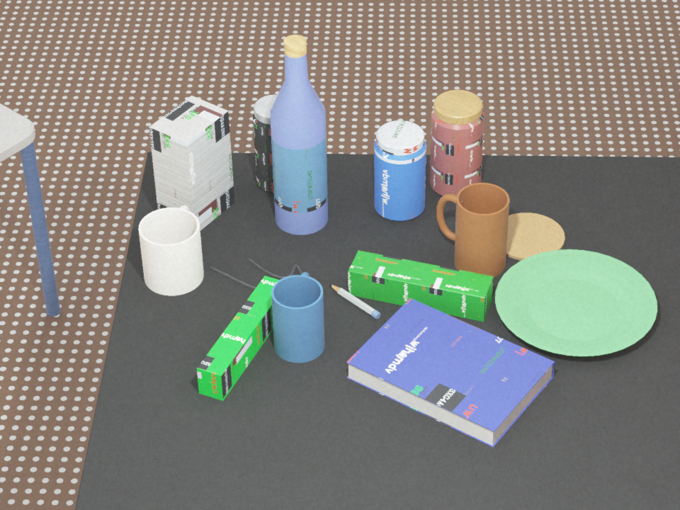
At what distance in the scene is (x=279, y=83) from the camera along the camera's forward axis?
415.6 cm

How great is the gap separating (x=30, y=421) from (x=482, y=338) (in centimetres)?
131.9

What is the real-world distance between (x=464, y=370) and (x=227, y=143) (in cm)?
50.0

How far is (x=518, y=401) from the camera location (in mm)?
2161

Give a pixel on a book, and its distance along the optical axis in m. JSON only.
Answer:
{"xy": [451, 371], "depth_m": 2.204}

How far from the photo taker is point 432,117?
245.8 cm

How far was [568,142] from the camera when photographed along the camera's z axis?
3959 millimetres

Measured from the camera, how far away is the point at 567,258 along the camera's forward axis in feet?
7.845

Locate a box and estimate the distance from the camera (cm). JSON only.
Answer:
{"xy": [193, 159], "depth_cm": 239.0}

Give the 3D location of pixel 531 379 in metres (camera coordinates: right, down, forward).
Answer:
(0.242, 0.157, 2.191)

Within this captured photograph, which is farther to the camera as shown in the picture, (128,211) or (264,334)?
(128,211)

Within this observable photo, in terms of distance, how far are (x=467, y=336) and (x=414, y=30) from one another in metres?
2.181

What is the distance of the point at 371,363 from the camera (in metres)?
2.217

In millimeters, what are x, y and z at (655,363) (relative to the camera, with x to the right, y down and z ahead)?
(409, 140, 2251)

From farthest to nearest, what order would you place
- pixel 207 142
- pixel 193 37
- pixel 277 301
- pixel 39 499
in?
pixel 193 37 → pixel 39 499 → pixel 207 142 → pixel 277 301

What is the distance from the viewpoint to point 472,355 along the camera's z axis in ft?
7.302

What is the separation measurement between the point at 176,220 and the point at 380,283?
29.7 cm

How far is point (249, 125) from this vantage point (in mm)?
4029

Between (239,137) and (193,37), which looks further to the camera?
(193,37)
